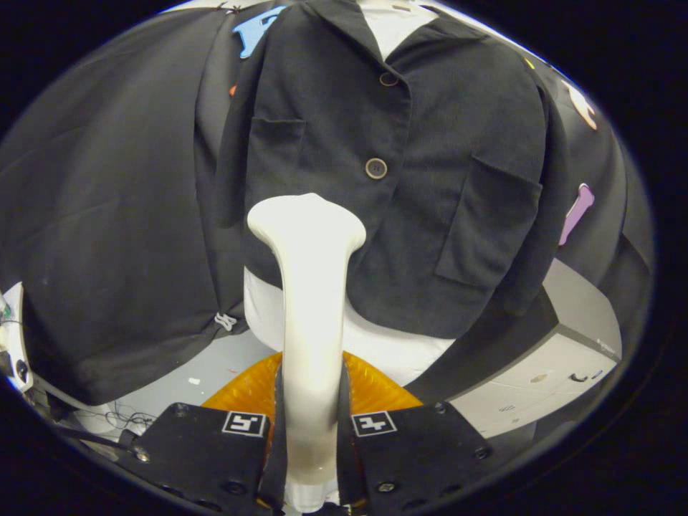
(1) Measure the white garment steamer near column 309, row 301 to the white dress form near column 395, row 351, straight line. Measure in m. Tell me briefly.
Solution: I'd say 0.211m.
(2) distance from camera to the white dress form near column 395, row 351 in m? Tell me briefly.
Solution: Around 0.271m.
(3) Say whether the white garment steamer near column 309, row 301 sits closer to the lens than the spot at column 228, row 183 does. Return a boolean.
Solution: True
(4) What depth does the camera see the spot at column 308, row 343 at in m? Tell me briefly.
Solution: Its depth is about 0.105m.
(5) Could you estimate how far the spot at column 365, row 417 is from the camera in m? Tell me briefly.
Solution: About 0.065m from the camera.
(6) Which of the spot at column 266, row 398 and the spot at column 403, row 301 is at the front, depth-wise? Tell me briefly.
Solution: Should be the spot at column 266, row 398.
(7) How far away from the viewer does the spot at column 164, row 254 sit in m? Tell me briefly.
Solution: Roughly 0.656m from the viewpoint.
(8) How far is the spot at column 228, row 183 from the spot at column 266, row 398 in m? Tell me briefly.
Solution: approx 0.311m
